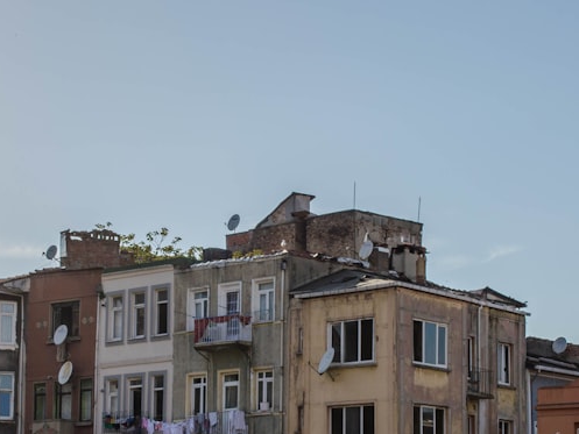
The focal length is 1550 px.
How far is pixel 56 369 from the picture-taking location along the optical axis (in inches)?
2645

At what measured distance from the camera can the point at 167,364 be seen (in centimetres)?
6307

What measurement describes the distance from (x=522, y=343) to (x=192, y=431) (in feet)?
45.3

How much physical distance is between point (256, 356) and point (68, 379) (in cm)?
1007

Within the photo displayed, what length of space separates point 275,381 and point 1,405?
51.2 feet

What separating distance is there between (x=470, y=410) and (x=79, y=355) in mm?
17386

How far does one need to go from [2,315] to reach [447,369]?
21.5 meters

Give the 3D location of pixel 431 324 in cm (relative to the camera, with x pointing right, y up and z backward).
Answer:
(529, -400, -5816)

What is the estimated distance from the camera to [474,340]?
60.3 m

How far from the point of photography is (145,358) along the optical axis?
2516 inches

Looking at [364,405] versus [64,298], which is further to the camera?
[64,298]

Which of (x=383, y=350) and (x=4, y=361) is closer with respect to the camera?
(x=383, y=350)

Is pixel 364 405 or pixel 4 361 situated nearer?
pixel 364 405

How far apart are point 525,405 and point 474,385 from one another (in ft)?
13.1

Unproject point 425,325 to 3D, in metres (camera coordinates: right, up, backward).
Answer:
(5.06, -4.03, -57.92)

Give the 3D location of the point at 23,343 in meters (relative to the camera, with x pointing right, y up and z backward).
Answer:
(-11.88, -5.68, -68.75)

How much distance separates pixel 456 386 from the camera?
192ft

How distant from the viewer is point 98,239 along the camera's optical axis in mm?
70739

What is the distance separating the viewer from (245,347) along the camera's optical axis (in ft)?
198

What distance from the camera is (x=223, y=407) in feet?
199

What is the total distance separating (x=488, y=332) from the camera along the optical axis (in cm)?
6101
